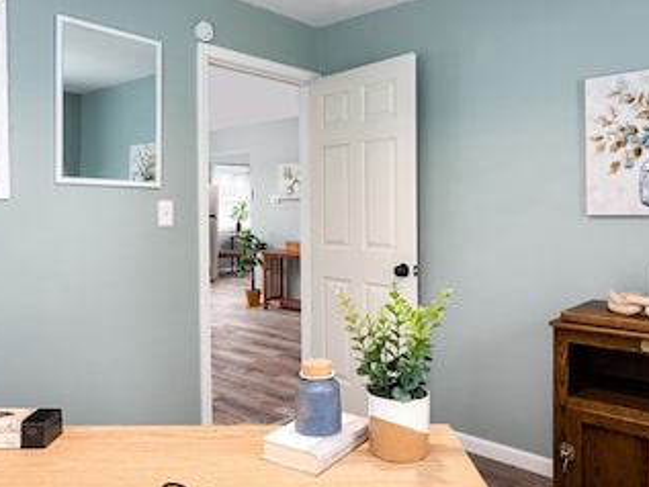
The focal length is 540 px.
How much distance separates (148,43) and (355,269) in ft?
5.39

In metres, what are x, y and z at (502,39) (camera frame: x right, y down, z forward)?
(0.89, -1.04, 2.71)

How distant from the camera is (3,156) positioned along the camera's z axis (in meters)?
2.03

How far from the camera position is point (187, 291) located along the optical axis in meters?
2.72

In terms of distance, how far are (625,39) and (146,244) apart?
2350 millimetres

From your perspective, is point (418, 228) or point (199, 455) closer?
point (199, 455)

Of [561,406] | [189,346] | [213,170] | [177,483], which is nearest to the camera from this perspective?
[177,483]

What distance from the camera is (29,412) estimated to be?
4.42 feet

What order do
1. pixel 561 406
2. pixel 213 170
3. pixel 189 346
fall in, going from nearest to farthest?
pixel 561 406 < pixel 189 346 < pixel 213 170

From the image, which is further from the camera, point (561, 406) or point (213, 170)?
point (213, 170)

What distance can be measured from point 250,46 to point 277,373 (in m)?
2.53

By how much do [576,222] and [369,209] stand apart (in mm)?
1050

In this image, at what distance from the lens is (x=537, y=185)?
2657mm

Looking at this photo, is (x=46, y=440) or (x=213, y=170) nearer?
(x=46, y=440)

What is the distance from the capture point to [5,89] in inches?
79.6

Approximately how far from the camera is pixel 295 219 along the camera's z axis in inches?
279

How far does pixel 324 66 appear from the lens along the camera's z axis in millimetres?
3431

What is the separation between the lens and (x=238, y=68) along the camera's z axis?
300cm

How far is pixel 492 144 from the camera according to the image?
2.78m

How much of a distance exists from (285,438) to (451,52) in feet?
7.68

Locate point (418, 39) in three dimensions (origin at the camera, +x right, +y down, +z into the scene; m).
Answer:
(0.52, -1.15, 2.99)

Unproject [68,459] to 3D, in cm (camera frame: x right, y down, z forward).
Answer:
(-57, 47, 121)

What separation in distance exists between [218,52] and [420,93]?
1140mm
